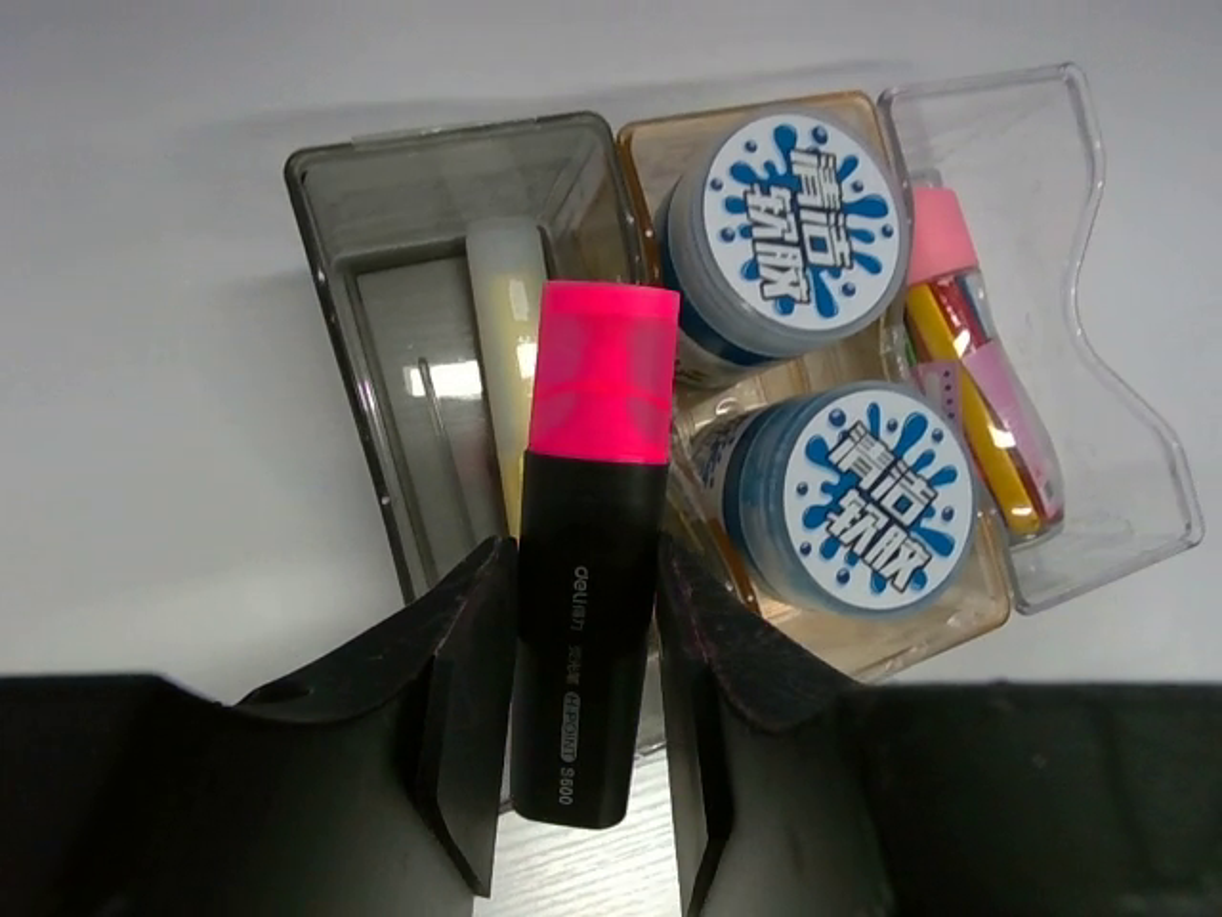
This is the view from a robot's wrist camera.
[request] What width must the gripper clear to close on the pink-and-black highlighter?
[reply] 2.5 centimetres
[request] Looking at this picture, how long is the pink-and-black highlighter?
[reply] 9.9 centimetres
